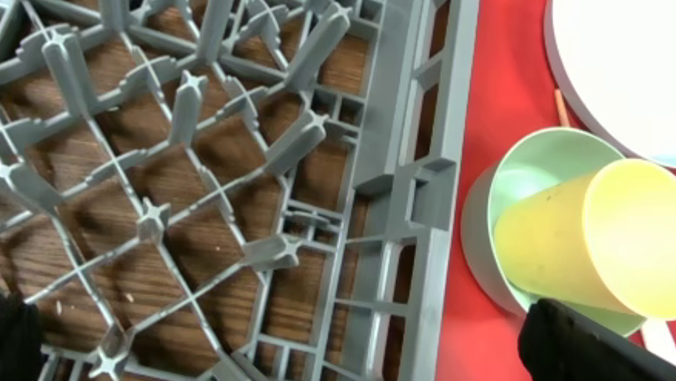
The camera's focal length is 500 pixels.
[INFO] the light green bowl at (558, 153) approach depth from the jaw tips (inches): 8.1
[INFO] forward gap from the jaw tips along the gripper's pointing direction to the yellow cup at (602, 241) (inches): 4.7
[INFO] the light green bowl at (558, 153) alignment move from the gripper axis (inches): 6.7 to the right / 2.6 down
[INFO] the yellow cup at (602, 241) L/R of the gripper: right
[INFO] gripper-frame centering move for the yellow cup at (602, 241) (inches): 5.9 to the right / 2.7 down
